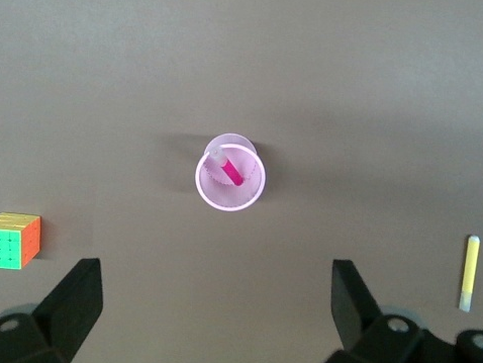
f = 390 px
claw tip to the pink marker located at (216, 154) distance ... 32.8 centimetres.
